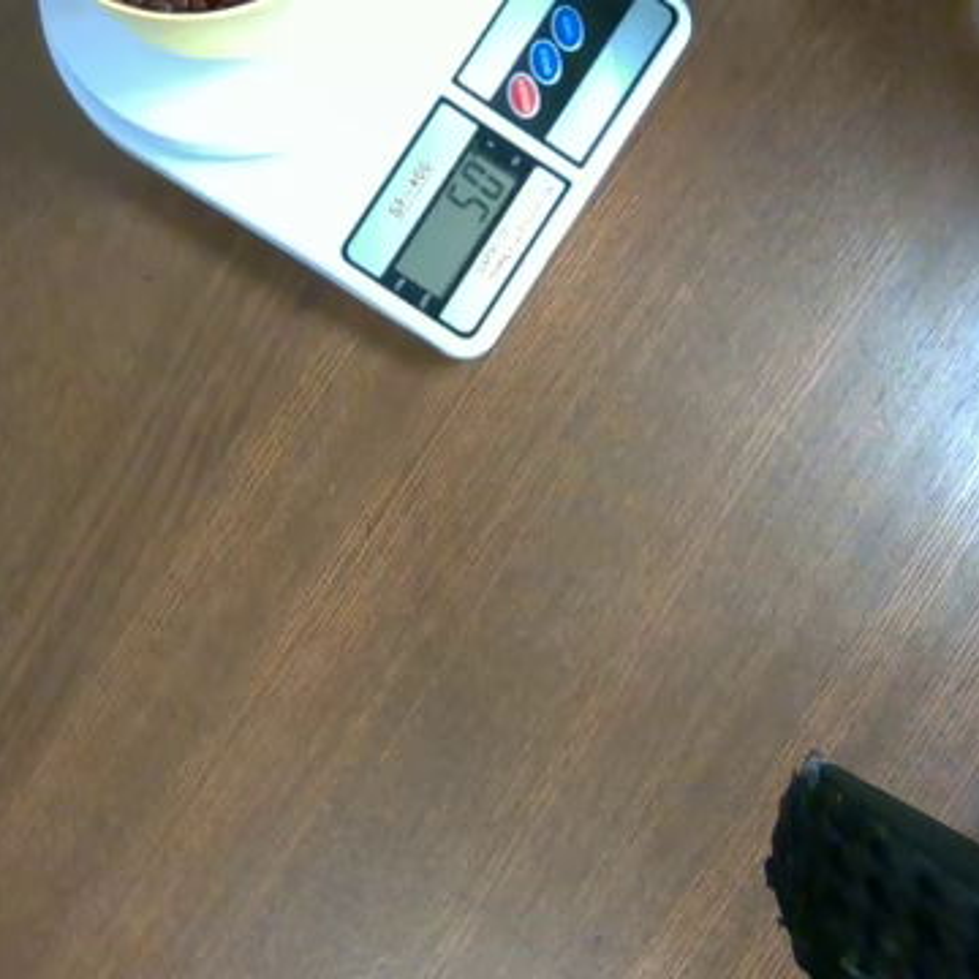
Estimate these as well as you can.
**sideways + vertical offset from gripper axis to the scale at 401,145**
Shift 0.7 centimeters to the right and 4.5 centimeters up.

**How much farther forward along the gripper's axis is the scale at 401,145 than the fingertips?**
The scale at 401,145: 26.0 centimeters.

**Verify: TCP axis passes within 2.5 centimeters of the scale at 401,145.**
No.

